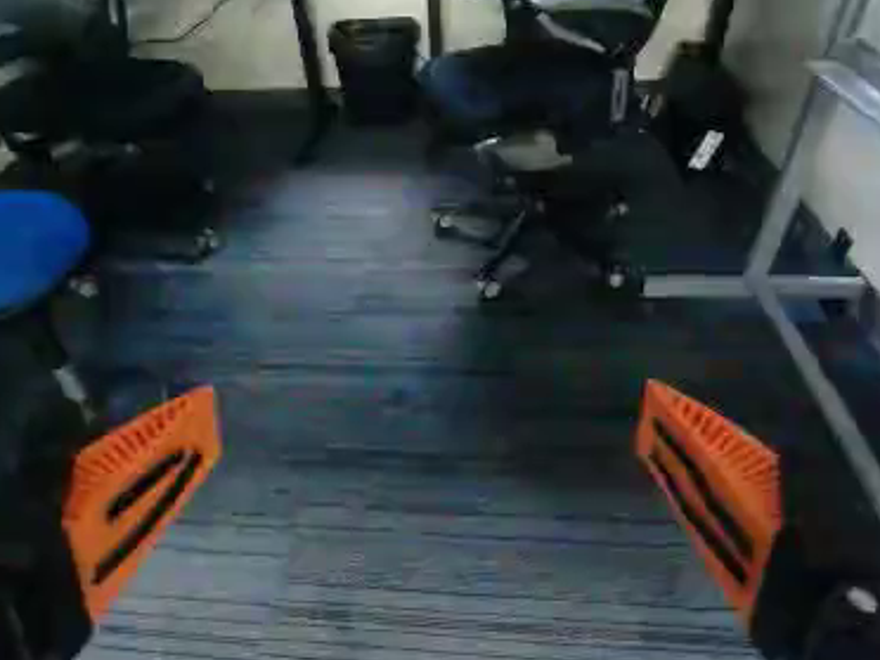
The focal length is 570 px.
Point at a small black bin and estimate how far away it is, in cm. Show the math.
Location: (372, 50)
Edges: (374, 20), (374, 124)
Apparent span = 124 − 20 = 104 px
Physical span ≈ 41.4 cm
Distance = focal length × physical span / apparent span = 570 × 41.4 / 104 = 226.9 cm
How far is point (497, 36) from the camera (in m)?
2.417
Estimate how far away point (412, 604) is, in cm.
96.6
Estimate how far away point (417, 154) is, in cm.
223.0
